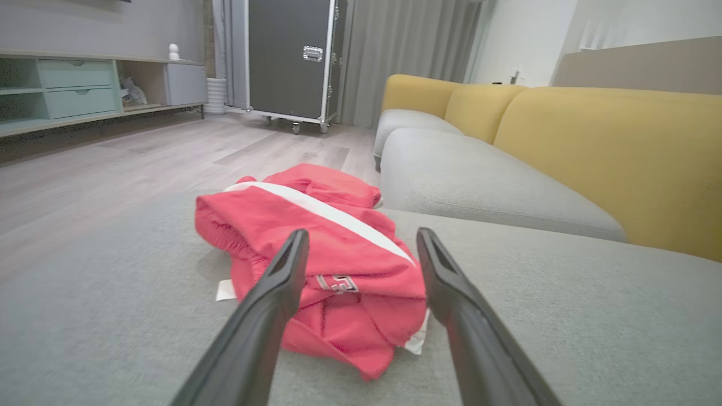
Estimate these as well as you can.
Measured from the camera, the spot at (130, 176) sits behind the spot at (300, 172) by 37 in.
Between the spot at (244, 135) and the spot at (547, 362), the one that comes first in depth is the spot at (547, 362).
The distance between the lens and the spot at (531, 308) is 10 in.
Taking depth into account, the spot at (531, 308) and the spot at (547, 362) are 2 in apart.
